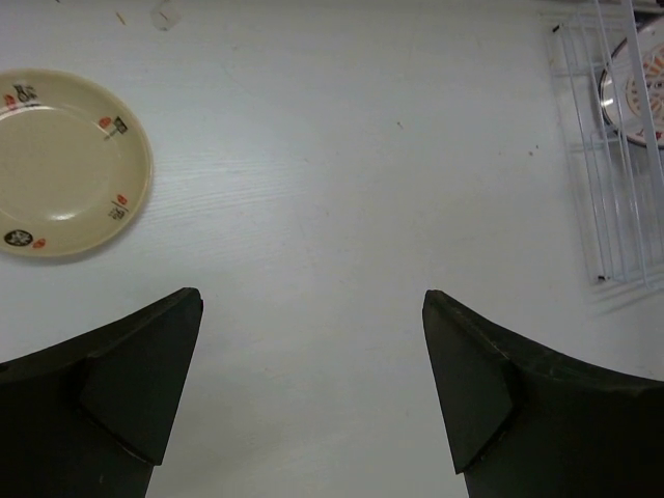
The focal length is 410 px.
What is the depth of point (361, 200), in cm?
44.7
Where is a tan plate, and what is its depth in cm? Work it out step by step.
Location: (75, 149)
Edges: (76, 76), (76, 252)
Size in the image = 252 - 76 = 176 px
True size ~ 14.8 cm
Depth = focal length * true size / size in the image = 410 * 14.8 / 176 = 34.5 cm
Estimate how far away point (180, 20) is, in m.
0.388
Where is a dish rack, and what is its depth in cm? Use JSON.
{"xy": [616, 173], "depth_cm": 60.8}
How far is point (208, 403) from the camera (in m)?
0.378
